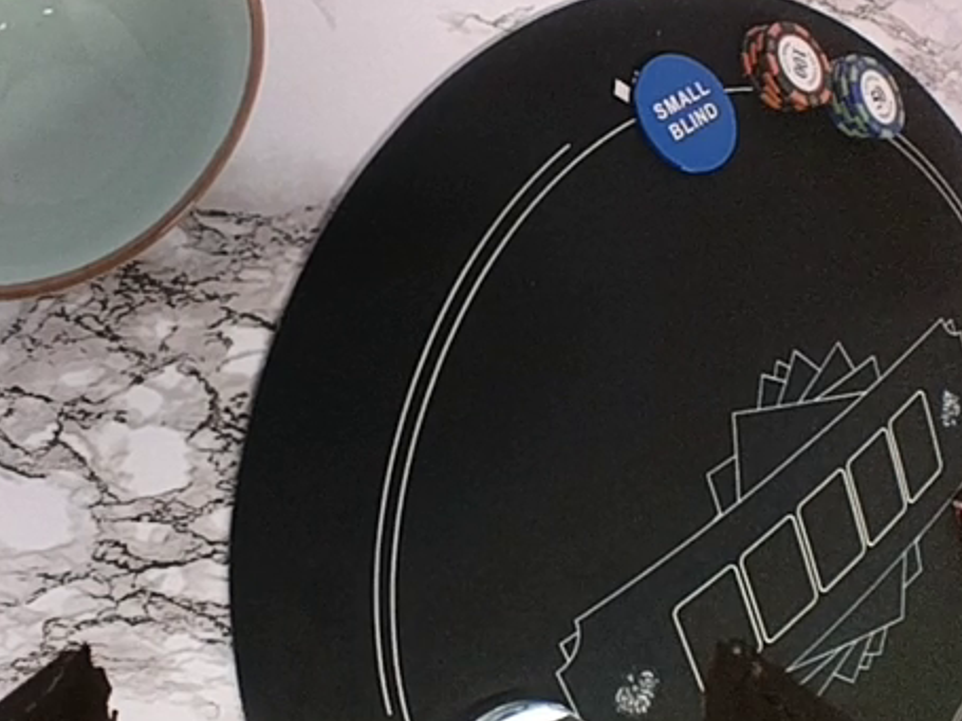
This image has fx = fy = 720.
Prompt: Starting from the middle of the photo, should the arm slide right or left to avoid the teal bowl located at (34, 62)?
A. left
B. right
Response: B

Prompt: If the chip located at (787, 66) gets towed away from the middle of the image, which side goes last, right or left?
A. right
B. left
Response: B

